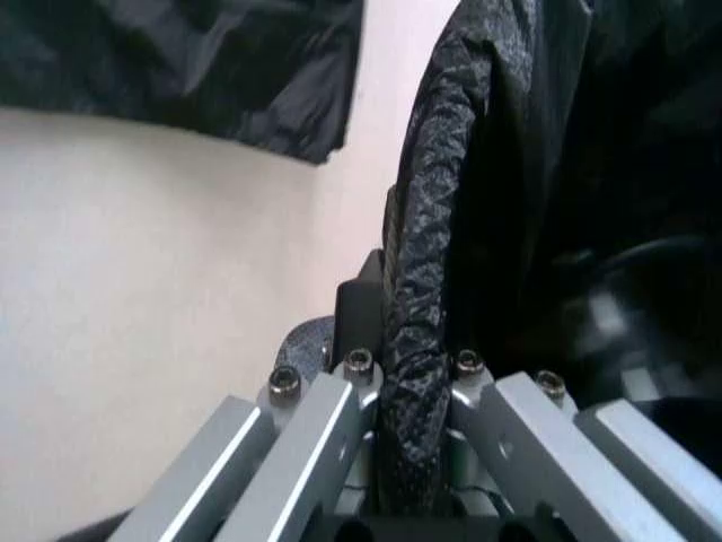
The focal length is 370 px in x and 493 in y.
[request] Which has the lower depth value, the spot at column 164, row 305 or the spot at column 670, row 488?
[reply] the spot at column 670, row 488
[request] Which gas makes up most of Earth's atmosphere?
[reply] Nitrogen
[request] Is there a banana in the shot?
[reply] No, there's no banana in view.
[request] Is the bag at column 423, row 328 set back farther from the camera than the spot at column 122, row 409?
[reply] no
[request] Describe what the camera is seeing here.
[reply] A metal gripper is closed around the bunched edge of shiny black plastic, with a pale surface behind it and more black plastic at the top left.
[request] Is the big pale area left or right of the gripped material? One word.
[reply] Left
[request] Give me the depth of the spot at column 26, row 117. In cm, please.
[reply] around 27.7cm
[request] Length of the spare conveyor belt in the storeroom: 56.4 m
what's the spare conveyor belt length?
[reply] 56.4 m
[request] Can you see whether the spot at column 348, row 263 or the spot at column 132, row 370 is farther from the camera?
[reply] the spot at column 348, row 263
